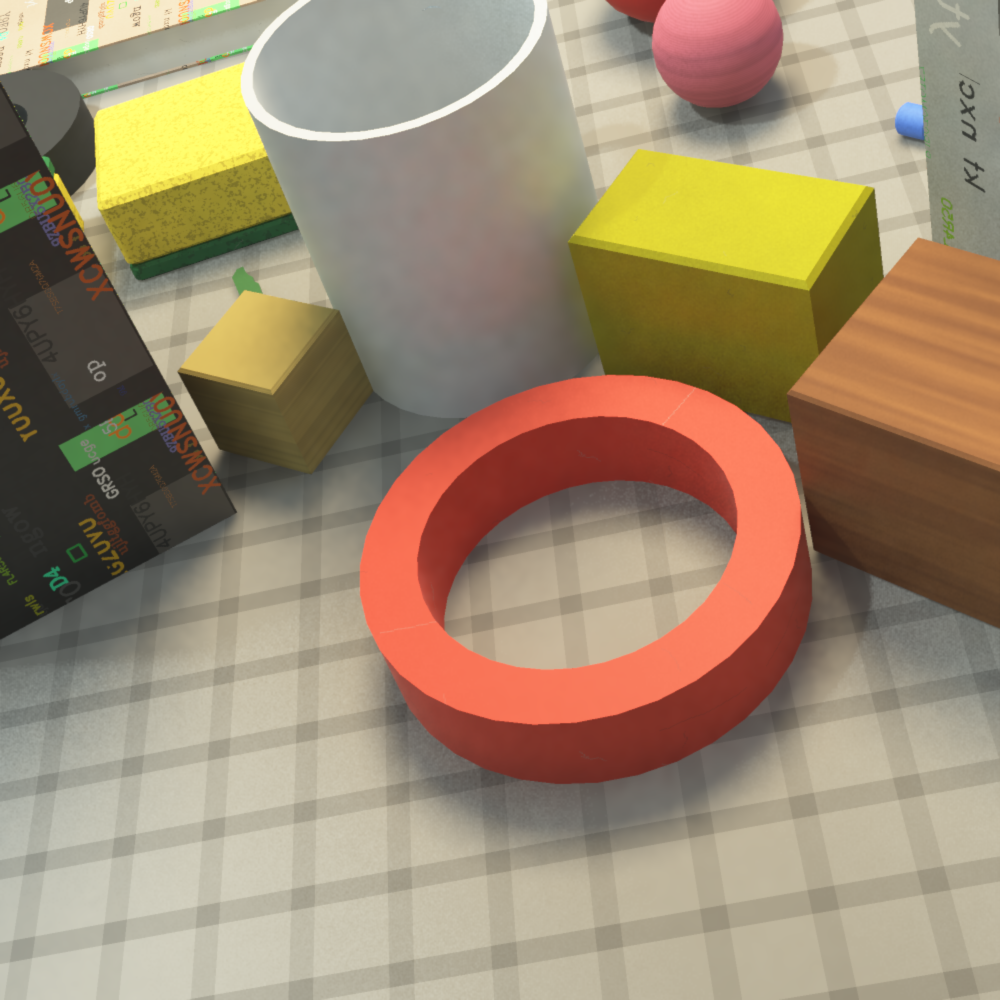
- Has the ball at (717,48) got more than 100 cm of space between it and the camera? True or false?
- False
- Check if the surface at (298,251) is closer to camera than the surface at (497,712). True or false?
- False
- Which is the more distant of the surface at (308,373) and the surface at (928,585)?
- That's the surface at (308,373).
